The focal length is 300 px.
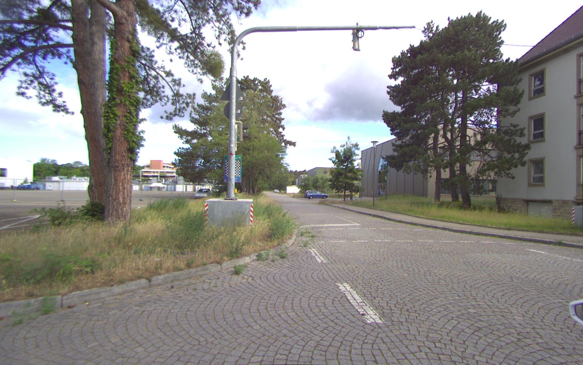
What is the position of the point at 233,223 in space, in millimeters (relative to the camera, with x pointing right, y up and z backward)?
(-1719, -1049, -8458)

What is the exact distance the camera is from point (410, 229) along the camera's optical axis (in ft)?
39.1

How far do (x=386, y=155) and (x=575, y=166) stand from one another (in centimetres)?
1423

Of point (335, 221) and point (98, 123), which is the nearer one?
point (98, 123)

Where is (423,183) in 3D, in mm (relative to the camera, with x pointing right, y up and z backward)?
(17959, 161, -41315)

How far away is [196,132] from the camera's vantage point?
4635cm

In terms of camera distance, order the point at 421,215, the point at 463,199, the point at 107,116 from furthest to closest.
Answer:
the point at 463,199, the point at 421,215, the point at 107,116

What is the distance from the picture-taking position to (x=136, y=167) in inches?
357

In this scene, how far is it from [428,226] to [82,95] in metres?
14.1

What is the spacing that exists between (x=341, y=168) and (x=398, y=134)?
811 cm

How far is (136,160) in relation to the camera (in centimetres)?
900

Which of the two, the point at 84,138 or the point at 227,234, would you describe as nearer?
the point at 227,234

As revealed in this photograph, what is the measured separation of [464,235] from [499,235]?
7.44 ft

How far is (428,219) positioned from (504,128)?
15.1 metres

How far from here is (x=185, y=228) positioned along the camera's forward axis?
7391 millimetres

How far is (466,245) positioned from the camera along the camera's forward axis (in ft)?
27.8

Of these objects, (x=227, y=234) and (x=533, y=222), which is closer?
(x=227, y=234)

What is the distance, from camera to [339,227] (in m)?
12.1

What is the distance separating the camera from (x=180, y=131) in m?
44.7

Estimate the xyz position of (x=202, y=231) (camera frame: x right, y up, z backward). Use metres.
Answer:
(-2.15, -1.05, -7.02)

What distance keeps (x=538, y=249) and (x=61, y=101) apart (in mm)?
18213

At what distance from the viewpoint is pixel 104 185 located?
940 centimetres

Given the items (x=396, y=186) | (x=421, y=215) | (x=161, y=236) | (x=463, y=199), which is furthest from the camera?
(x=396, y=186)
